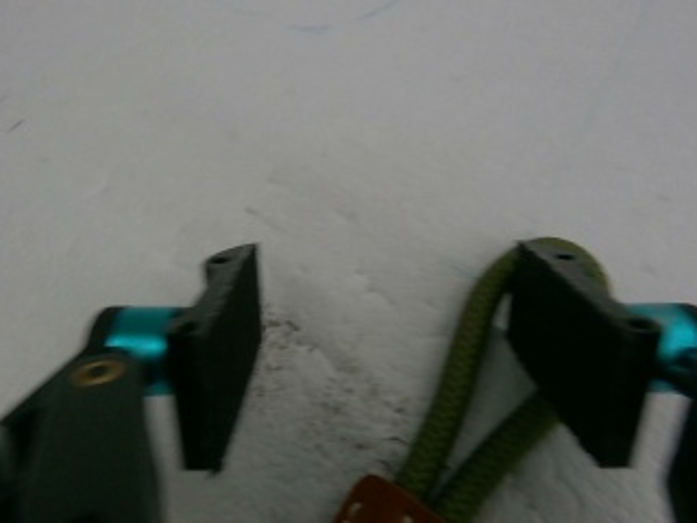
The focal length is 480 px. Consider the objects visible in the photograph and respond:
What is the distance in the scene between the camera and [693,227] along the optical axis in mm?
111

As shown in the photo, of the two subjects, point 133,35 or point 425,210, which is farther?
point 133,35

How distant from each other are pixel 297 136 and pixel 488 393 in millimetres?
81

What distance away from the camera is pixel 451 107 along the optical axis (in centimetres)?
13.1

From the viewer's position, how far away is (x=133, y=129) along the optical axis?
0.134 m

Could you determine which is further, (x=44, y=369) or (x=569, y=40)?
(x=569, y=40)

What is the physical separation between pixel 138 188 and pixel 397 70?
0.264 ft

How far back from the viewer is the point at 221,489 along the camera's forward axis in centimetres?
9.0

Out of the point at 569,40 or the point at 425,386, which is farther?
the point at 569,40

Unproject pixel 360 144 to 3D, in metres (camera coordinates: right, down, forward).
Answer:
(0.003, -0.031, 0.127)

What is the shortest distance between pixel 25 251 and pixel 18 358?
0.028 metres

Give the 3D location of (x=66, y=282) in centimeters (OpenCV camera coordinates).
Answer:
(-6.8, 0.5, 11.2)

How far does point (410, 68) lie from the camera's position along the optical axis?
0.139 meters

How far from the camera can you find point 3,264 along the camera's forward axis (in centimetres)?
11.5

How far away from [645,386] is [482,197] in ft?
0.205

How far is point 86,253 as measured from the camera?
0.379 ft

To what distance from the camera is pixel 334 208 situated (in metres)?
0.118

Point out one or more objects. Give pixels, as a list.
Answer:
- green cord (454, 382)
